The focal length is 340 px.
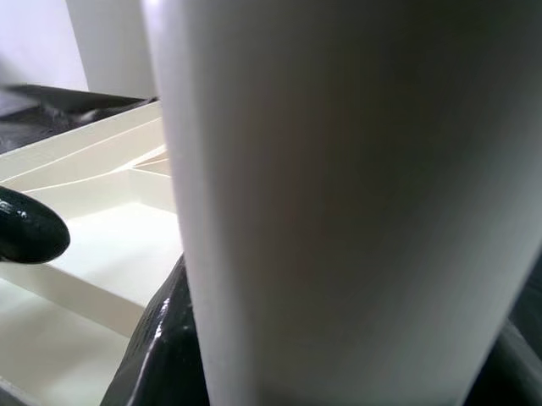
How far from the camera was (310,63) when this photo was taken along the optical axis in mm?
39

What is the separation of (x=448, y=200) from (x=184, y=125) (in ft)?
0.122

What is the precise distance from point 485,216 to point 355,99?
25 mm

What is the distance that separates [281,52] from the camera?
0.128ft

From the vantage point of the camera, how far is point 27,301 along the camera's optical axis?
0.675 feet

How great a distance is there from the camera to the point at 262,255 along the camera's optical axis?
0.050m

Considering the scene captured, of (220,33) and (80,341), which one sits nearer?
(220,33)

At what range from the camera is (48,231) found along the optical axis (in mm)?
103

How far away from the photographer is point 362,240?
1.85 inches

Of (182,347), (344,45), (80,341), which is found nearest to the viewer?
(344,45)

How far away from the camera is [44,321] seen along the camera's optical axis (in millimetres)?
195

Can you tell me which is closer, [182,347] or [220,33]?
[220,33]

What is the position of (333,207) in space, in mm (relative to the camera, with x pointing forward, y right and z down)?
(45, 8, 1)

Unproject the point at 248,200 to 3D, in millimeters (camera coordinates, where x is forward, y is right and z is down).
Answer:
(47, -3, 0)

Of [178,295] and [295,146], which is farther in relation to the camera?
[178,295]

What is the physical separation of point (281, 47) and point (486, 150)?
2.8cm

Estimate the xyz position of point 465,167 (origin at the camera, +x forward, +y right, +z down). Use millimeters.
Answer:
(43, 24, -4)

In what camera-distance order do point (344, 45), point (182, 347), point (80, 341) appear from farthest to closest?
point (80, 341), point (182, 347), point (344, 45)

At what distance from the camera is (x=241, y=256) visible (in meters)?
0.051

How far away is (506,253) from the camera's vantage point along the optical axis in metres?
0.051

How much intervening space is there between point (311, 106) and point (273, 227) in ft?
0.057
